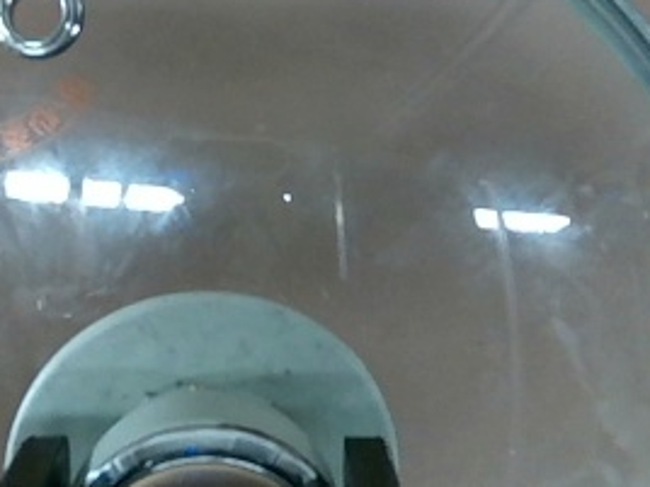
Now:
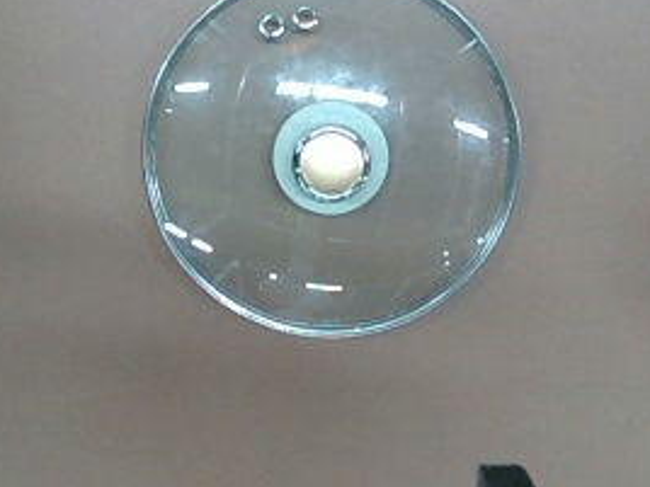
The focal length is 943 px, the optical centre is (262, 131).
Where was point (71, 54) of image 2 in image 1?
out of view
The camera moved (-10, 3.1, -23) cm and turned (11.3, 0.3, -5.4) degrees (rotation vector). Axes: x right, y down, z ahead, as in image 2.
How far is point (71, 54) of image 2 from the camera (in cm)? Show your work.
Match in image 1: out of view, so can't triangulate
Estimated depth ≈ 60.1 cm
